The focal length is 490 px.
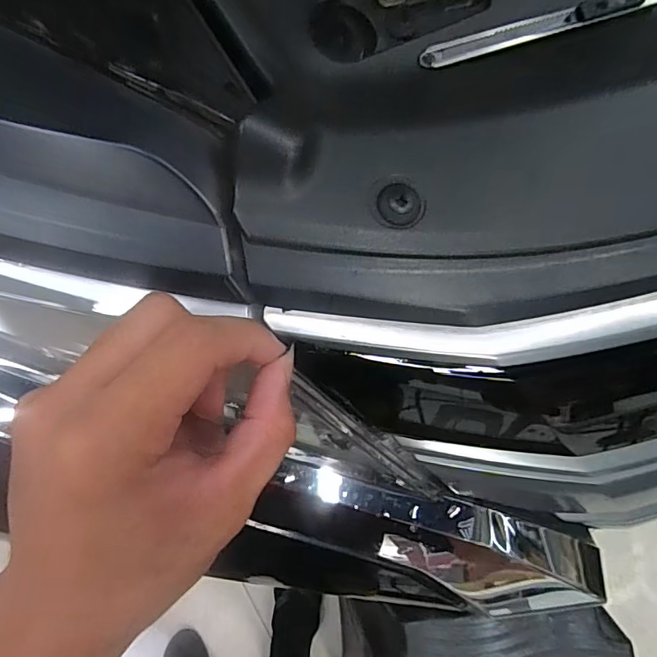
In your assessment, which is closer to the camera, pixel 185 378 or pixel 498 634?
pixel 185 378

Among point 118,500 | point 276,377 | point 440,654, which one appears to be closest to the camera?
point 118,500

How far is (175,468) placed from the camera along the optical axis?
0.148m

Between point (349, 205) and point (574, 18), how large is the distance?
166mm

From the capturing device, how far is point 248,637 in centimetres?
105.9

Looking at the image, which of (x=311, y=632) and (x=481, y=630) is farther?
(x=311, y=632)

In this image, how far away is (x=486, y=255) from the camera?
0.201 m

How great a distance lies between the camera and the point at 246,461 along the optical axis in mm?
168

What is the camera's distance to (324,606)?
1088 mm

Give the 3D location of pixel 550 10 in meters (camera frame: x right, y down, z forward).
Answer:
(0.108, -0.157, 0.257)

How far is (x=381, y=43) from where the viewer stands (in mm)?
239

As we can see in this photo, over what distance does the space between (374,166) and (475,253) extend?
5.3 centimetres

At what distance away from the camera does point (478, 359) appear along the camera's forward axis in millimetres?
210

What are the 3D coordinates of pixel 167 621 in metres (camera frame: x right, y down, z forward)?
(-0.377, 0.682, 1.080)

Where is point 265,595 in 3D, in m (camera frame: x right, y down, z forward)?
(-0.148, 0.608, 1.085)

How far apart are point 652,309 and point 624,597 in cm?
133.5

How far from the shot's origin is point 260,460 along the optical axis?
0.560ft

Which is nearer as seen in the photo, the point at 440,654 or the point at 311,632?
the point at 440,654

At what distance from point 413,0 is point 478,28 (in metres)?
0.035

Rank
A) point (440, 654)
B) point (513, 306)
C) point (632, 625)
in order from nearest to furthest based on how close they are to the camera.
point (513, 306)
point (440, 654)
point (632, 625)

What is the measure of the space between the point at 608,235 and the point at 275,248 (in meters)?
0.136

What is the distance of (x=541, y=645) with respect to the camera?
0.773 metres

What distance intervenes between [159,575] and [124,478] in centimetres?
4.3
